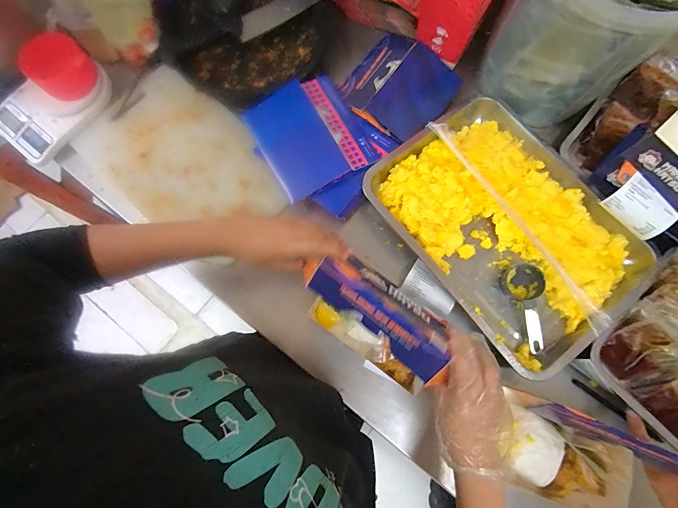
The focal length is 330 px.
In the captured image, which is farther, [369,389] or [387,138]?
[387,138]

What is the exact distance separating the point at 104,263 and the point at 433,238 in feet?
1.42

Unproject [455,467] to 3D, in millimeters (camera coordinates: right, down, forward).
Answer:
(129, 236, 371)

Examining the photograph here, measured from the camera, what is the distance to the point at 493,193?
1.777 ft

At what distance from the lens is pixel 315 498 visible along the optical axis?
249 mm

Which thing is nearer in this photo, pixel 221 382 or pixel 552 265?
pixel 221 382

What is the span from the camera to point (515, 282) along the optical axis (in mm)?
530

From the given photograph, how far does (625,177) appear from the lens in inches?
18.67

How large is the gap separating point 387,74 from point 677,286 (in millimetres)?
541

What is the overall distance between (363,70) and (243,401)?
0.56m

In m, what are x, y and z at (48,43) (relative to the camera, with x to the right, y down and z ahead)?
(-0.484, -0.352, 0.558)

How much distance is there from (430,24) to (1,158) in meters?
0.85

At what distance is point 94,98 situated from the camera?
58.9 cm

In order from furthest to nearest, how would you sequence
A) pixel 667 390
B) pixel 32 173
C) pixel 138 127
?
pixel 32 173, pixel 138 127, pixel 667 390

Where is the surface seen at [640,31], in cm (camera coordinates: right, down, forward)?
(36.9, -27.2, 40.9)

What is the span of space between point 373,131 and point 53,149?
55.5 cm

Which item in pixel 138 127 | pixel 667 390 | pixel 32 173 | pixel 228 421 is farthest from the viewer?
pixel 32 173

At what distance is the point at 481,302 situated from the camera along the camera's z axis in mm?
523

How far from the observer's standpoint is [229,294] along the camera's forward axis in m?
0.57

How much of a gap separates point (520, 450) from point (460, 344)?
0.20 m

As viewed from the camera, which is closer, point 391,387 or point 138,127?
point 391,387

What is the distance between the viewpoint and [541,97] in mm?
553

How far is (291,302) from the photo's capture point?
1.857 feet
